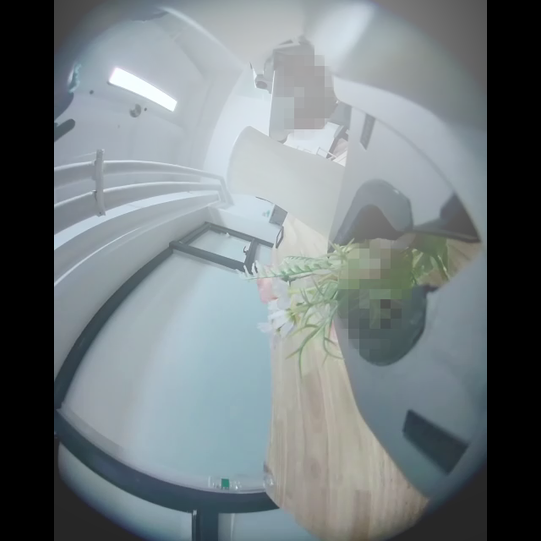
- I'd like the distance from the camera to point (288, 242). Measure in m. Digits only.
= 0.708
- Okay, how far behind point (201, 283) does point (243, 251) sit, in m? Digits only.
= 0.730
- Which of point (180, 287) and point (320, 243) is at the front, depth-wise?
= point (320, 243)
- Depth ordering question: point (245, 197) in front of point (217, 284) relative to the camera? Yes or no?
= no
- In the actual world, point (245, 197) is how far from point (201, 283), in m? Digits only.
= 2.392
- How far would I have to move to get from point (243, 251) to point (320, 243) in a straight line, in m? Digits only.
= 1.524
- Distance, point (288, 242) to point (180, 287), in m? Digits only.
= 0.918
